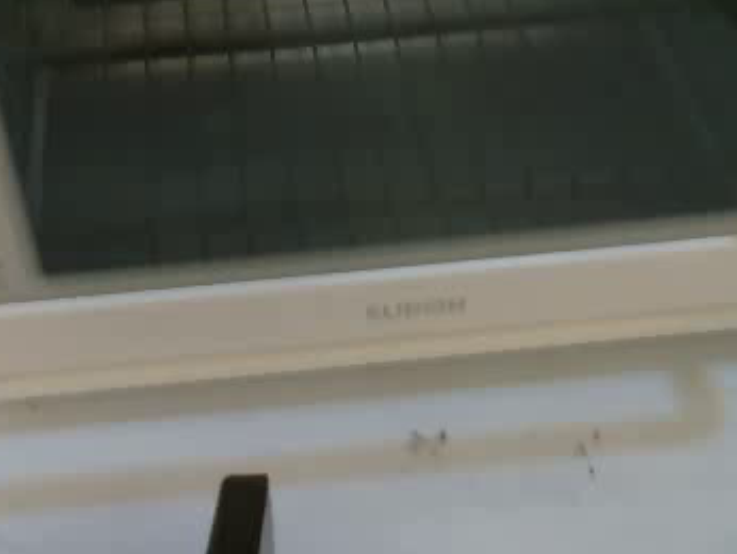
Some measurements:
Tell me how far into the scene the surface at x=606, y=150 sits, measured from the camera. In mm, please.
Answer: 562mm.
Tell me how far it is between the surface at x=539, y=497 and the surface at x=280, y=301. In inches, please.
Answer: 5.6in.
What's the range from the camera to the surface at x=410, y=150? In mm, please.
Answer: 556mm.
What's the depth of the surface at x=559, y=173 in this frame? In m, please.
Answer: 0.563m.
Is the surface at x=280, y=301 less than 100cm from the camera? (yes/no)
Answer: Yes.
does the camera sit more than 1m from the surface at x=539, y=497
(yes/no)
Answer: No.
